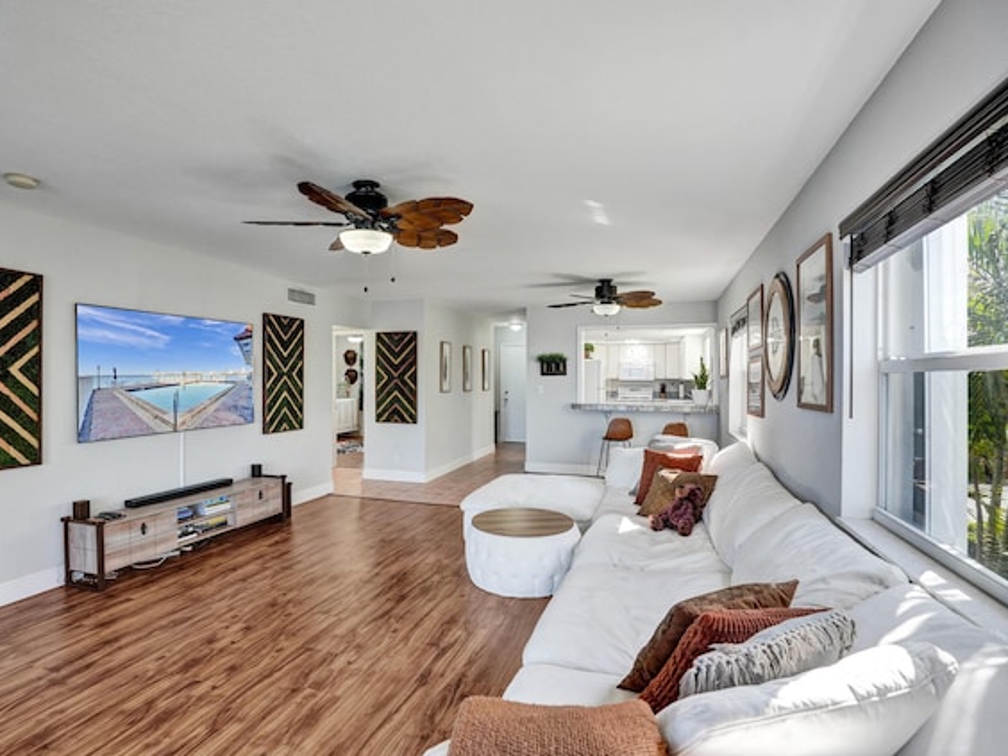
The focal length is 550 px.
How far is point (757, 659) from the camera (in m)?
1.096
